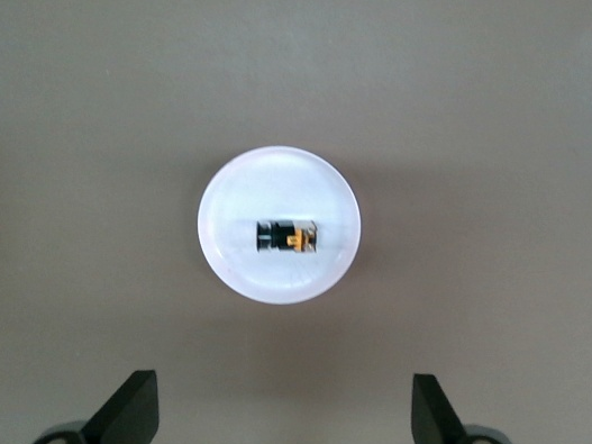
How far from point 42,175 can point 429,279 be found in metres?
0.47

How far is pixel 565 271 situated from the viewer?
0.52 meters

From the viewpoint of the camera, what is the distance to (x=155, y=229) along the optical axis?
521 mm

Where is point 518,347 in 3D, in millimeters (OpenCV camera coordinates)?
(291, 165, 550)

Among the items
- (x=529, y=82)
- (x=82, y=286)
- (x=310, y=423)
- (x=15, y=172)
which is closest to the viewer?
(x=529, y=82)

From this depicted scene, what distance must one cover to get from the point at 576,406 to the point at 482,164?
36.9 cm

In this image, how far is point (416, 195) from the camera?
0.50 metres

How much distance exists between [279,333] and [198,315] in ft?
0.34

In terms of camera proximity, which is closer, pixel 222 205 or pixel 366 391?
pixel 222 205

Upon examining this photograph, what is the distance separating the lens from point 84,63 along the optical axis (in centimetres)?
47.6

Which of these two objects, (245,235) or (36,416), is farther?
(36,416)

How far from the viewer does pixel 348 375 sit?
0.56m

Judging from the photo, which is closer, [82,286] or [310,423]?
[82,286]

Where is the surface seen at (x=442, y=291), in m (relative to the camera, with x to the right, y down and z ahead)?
(0.182, 0.087, 0.533)

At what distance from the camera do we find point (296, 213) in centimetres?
51.1

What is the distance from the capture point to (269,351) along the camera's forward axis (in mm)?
557

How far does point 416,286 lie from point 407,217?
0.291ft

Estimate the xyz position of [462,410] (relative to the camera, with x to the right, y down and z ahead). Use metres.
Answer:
(0.226, 0.256, 0.573)

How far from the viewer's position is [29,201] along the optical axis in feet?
1.69

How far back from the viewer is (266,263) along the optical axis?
52.6 cm

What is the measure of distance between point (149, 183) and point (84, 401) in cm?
31.0

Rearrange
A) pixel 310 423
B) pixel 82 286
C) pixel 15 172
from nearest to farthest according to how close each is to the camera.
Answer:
pixel 15 172, pixel 82 286, pixel 310 423

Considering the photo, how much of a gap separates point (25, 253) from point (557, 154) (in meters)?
0.64
